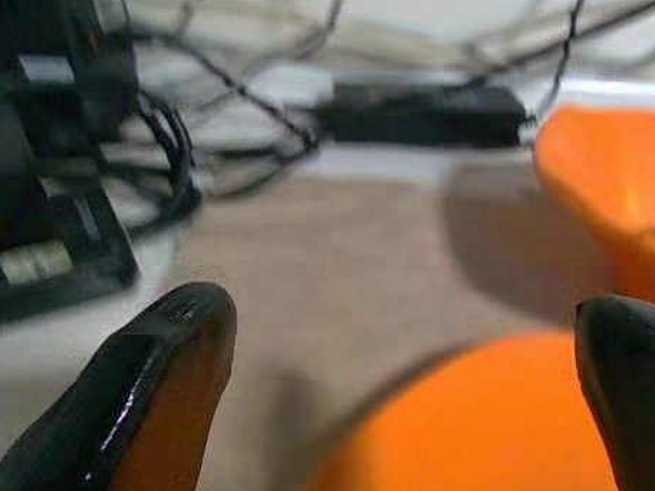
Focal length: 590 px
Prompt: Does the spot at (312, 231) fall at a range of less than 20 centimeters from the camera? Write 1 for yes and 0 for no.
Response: 0

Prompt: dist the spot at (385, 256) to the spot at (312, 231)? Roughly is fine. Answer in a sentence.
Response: The segment joining the spot at (385, 256) and the spot at (312, 231) has a length of 4 centimeters.

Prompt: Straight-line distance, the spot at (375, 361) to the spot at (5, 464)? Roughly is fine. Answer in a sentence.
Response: The vector from the spot at (375, 361) to the spot at (5, 464) has a length of 17 centimeters.

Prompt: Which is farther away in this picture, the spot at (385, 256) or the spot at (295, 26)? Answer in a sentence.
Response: Of the spot at (385, 256) and the spot at (295, 26), the camera is farther from the spot at (295, 26).

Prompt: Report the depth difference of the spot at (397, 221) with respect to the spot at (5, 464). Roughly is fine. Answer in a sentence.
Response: Along the optical axis, the spot at (397, 221) lies beyond the spot at (5, 464) by 25 centimeters.

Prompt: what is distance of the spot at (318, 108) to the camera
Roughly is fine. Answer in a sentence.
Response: The spot at (318, 108) has a depth from the camera of 40 centimeters.

